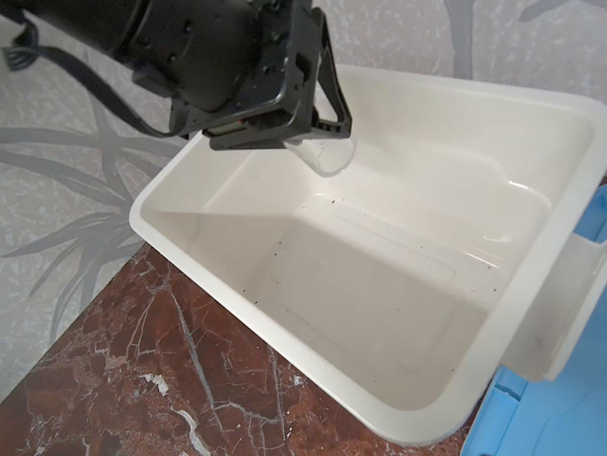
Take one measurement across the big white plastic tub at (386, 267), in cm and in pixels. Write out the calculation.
Physical size ≈ 23.8 cm
Edge pixels: (286, 357), (513, 87)
Size in pixels = √((513 - 286)² + (357 - 87)²) = 353 px
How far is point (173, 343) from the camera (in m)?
0.457
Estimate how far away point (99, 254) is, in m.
0.605
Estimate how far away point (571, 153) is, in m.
0.227
